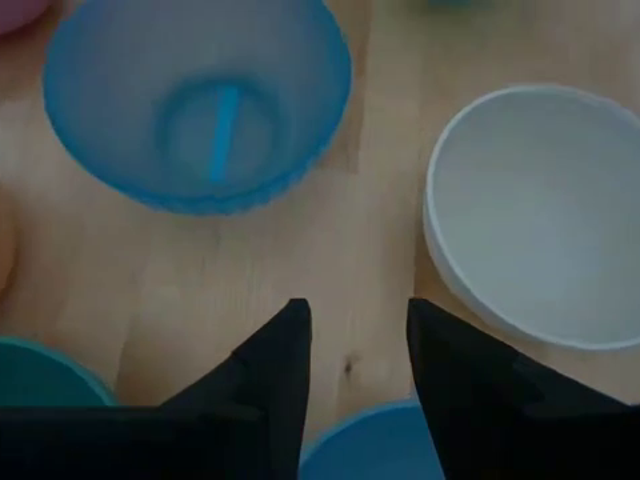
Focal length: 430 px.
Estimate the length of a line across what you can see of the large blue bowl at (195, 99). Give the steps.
True span ≈ 16.2 cm
Edge pixels: (44, 107), (346, 107)
Span in the image = 346 - 44 = 302 px
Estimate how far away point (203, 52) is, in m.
0.306
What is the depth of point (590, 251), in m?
0.272
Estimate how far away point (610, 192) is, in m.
0.269
